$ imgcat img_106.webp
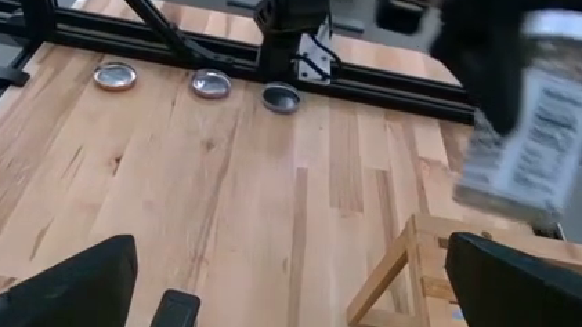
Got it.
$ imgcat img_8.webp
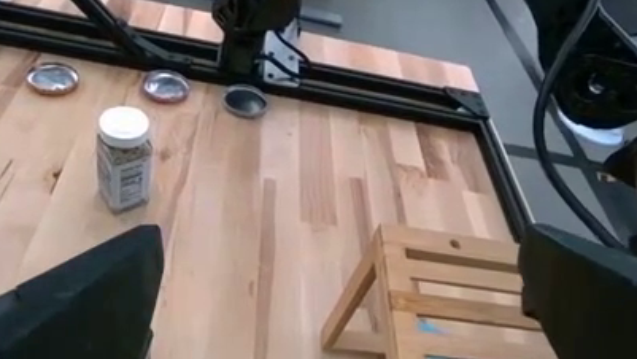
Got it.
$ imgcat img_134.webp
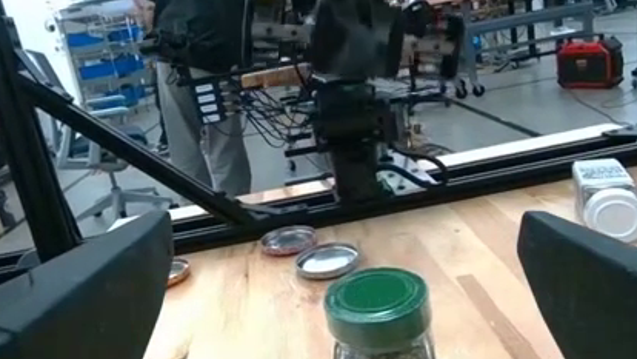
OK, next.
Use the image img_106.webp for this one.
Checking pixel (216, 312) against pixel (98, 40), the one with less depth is pixel (216, 312).
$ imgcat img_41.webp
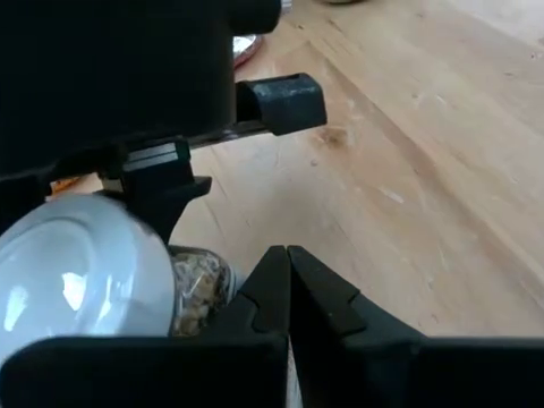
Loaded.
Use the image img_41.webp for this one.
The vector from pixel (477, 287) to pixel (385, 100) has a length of 10.9 cm.
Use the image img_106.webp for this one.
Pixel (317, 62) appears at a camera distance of 71.7 cm.
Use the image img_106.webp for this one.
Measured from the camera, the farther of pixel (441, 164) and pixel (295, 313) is pixel (441, 164).
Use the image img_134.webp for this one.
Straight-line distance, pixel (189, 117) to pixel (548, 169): 175.6 cm.
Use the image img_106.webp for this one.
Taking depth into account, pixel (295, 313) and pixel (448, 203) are 27.3 cm apart.
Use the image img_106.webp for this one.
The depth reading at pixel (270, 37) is 66.3 cm.
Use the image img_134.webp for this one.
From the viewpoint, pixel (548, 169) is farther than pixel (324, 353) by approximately 22.6 cm.
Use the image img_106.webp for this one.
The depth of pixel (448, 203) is 60.9 cm.
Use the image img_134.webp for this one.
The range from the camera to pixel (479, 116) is 388.7 cm.
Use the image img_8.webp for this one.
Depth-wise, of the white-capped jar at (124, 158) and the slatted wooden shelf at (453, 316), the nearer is the slatted wooden shelf.
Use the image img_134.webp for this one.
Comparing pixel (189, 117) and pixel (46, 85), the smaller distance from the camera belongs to pixel (46, 85).
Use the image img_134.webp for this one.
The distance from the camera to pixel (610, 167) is 47.9 cm.
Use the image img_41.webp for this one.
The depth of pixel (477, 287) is 14.6 cm.
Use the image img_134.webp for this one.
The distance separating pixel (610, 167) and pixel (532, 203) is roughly 8.4 cm.
